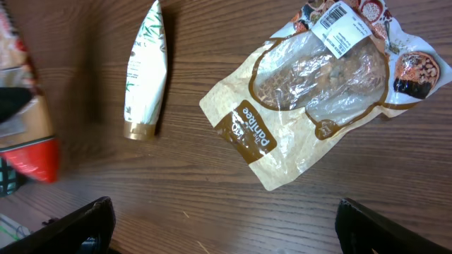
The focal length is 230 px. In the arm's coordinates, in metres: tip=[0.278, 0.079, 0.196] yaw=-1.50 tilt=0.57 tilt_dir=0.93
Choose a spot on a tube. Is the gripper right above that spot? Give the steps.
Tube: pixel (146, 68)
Spot straight below the gripper: (295, 147)
Error right in the picture ≈ -0.214 m
Error up in the picture ≈ 0.102 m
Picture right, in the arm's axes = (cos(yaw), sin(yaw)) = (cos(-1.50), sin(-1.50)) = (0.071, -0.997)
Picture up, in the arm's axes = (-sin(yaw), cos(yaw)) = (0.997, 0.071)
Move = error right * picture right + error up * picture up = -0.214 * (0.071, -0.997) + 0.102 * (0.997, 0.071) = (0.086, 0.221) m
New position = tip + move = (0.278, 0.079) + (0.086, 0.221) = (0.364, 0.300) m
Distance to move = sqrt(0.086^2 + 0.221^2) = 0.237 m
Lined up (within 0.02 m)? 0.237 >= 0.02, so no
